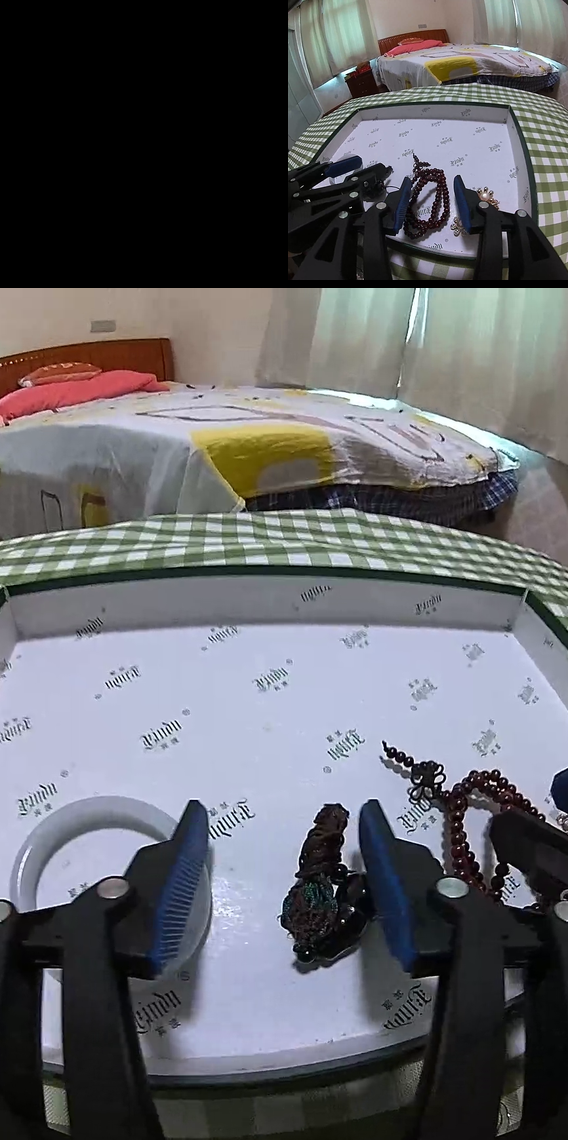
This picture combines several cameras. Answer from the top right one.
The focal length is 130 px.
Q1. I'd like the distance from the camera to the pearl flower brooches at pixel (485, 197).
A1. About 116 mm.

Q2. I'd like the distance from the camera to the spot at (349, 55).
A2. About 1605 mm.

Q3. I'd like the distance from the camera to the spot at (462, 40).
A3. About 1861 mm.

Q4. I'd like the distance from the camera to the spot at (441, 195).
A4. About 128 mm.

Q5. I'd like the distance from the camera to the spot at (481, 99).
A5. About 268 mm.

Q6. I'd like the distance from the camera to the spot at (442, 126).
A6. About 224 mm.

